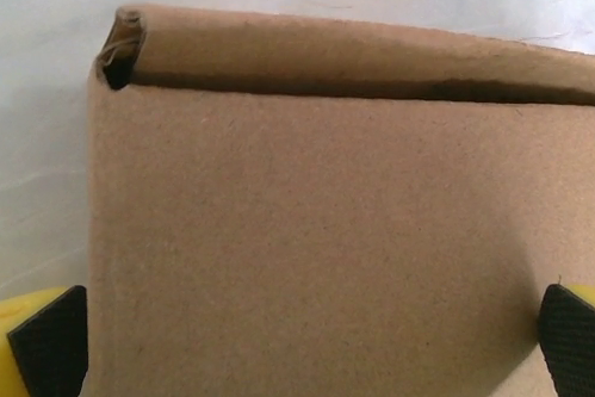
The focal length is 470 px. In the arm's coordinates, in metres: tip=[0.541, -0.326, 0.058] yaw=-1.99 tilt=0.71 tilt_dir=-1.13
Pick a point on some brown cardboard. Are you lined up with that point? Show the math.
Brown cardboard: pixel (329, 242)
Spot straight below the gripper: (314, 310)
Error right in the image ~ -0.002 m
Error up in the image ~ 0.015 m
Image right, in the arm's axes = (cos(yaw), sin(yaw)) = (cos(-1.99), sin(-1.99)) = (-0.407, -0.913)
Image up, in the arm's axes = (-sin(yaw), cos(yaw)) = (0.913, -0.407)
Move = error right * image right + error up * image up = -0.002 * (-0.407, -0.913) + 0.015 * (0.913, -0.407) = (0.015, -0.004) m
New position = tip + move = (0.541, -0.326) + (0.015, -0.004) = (0.556, -0.330) m
Length of the move = sqrt(0.015**2 + (-0.004)**2) = 0.016 m
Lined up (within 0.02 m)? 0.016 < 0.02, so yes
